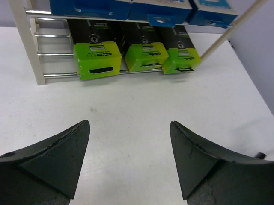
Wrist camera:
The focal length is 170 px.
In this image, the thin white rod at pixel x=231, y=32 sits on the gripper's right.
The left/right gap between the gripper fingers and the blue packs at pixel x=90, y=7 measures 0.06 m left.
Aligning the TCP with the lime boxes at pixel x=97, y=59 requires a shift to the left.
